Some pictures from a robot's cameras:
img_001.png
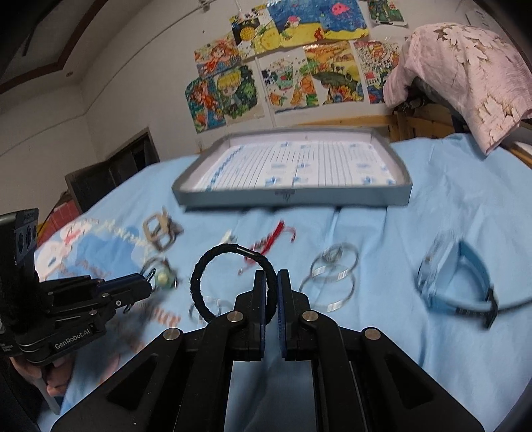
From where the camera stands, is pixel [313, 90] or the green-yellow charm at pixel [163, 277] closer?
That's the green-yellow charm at pixel [163, 277].
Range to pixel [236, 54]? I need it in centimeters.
That's 87.3 centimeters.
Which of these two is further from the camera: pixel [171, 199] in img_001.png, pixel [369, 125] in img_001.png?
Pixel [369, 125] in img_001.png, I'd say.
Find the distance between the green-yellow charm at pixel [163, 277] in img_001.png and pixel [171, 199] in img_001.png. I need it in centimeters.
They're about 19.2 centimeters apart.
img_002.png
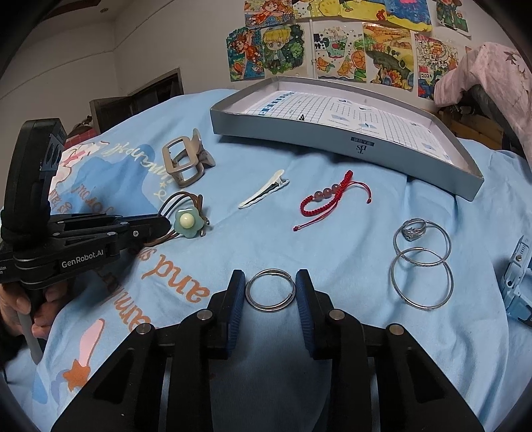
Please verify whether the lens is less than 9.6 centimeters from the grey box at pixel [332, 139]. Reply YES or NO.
NO
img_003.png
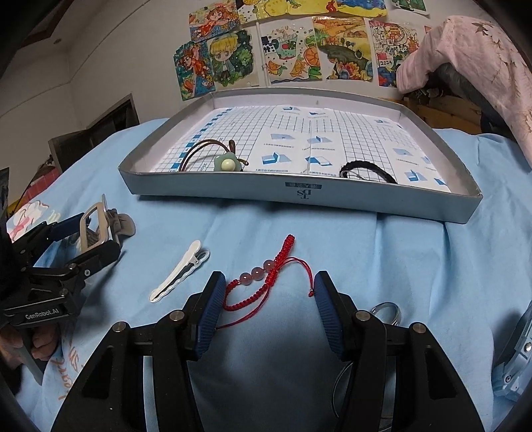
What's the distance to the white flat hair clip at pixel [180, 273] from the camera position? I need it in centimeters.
Estimated at 12.7 centimeters.
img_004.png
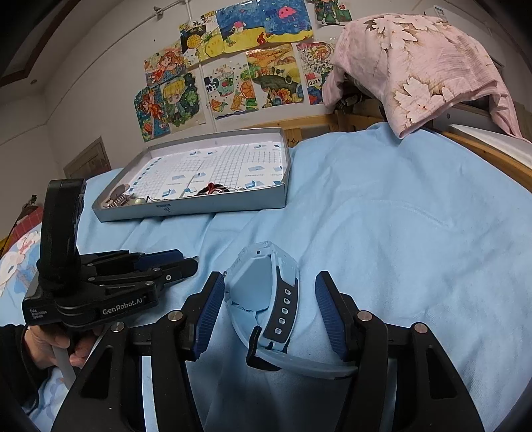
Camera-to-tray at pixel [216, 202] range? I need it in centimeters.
I'd estimate 24.9 centimeters.
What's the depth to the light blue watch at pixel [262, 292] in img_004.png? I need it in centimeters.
12.4 centimeters or so.
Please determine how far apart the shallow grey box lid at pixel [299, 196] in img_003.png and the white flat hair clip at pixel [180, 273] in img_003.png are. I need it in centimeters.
About 9.8 centimeters.
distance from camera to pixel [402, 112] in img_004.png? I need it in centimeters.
Approximately 22.8 centimeters.
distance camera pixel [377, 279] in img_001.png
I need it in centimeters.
Its depth is about 14.4 centimeters.
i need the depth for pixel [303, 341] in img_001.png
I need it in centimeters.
6.5 centimeters.
